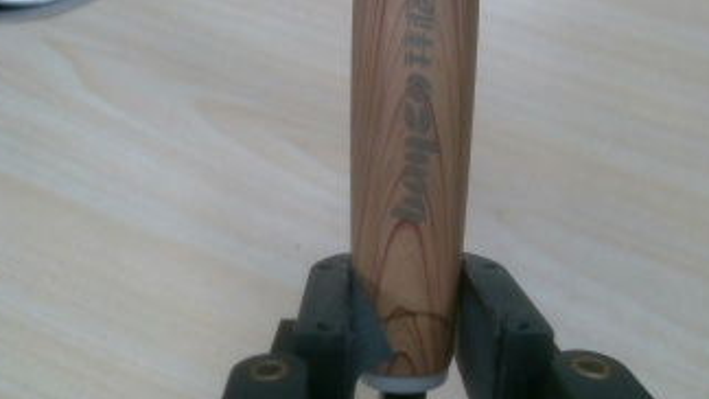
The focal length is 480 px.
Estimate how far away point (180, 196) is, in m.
0.213
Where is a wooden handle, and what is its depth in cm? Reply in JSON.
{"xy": [414, 53], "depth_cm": 8.3}
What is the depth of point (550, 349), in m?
0.074
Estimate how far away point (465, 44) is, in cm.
8.5
